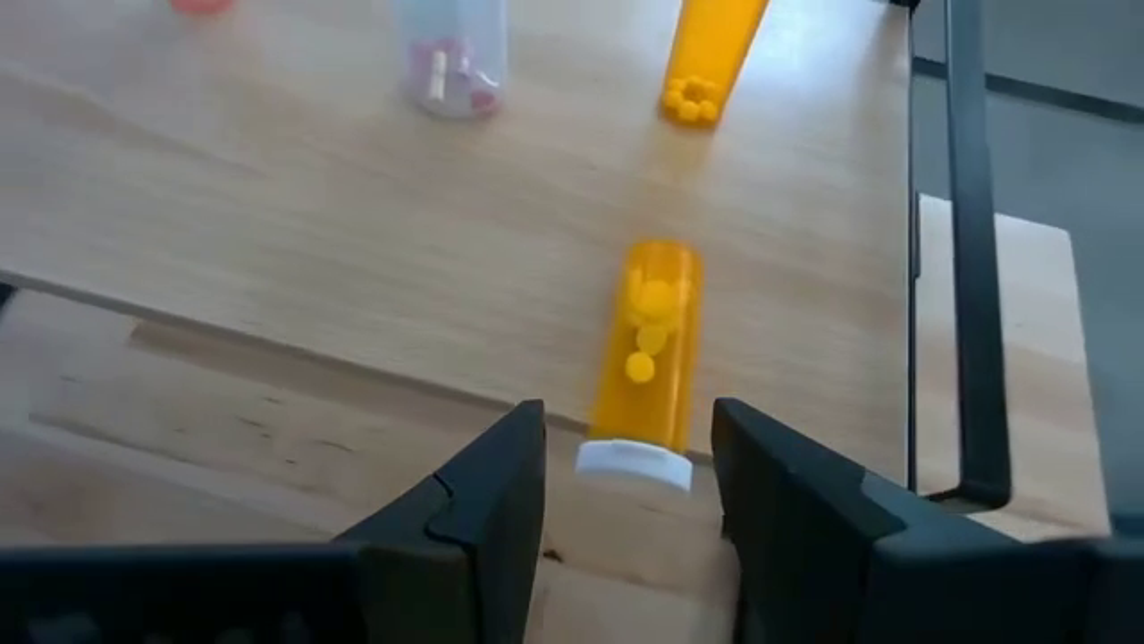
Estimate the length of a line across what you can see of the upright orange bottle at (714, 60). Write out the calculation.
True span ~ 2.2 cm
Edge pixels: (672, 50), (743, 67)
Apparent span = sqrt((743 - 672)**2 + (67 - 50)**2) = 73 px
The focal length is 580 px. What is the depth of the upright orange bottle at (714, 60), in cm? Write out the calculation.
Depth = focal length * true span / apparent span = 580 * 2.2 / 73 = 17.5 cm
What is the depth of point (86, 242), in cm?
16.2
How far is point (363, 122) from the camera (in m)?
0.186
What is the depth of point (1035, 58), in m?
1.741
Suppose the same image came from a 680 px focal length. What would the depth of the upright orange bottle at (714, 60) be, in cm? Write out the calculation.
Depth = focal length * true span / apparent span = 680 * 2.2 / 73 = 20.5 cm
